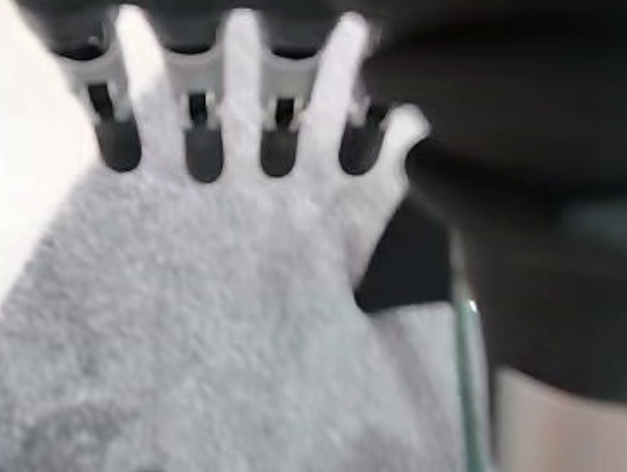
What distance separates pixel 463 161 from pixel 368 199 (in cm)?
76.9

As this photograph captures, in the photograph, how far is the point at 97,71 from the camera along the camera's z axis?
0.394 feet

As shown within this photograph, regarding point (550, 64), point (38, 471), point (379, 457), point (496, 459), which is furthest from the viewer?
point (379, 457)

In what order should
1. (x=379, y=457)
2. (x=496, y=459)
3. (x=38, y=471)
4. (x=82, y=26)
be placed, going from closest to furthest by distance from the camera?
1. (x=496, y=459)
2. (x=82, y=26)
3. (x=38, y=471)
4. (x=379, y=457)

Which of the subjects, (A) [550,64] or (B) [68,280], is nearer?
(A) [550,64]

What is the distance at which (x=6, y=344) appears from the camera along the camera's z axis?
548mm

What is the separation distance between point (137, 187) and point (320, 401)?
1.182 feet

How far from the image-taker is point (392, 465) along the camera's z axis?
646 millimetres

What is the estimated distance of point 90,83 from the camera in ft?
0.41

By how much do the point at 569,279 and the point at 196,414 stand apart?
1.947 ft

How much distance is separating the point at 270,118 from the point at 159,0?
96 mm

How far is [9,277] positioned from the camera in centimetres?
58.4

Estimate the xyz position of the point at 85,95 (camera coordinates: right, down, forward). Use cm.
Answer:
(-5.6, -3.4, 13.2)

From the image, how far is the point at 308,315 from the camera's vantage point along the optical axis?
0.70 metres

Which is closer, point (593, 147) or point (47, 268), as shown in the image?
point (593, 147)

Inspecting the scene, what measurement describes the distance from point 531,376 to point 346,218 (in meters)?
0.73

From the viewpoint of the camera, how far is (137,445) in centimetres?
55.2

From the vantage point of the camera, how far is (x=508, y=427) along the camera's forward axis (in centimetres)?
6.4

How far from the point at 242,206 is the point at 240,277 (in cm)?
10.5

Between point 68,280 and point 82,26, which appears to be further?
point 68,280

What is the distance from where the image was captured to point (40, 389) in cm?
54.1

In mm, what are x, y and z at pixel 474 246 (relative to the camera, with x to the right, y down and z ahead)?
(15, 1, 53)

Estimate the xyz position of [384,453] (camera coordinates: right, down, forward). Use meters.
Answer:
(0.085, 0.264, 0.650)
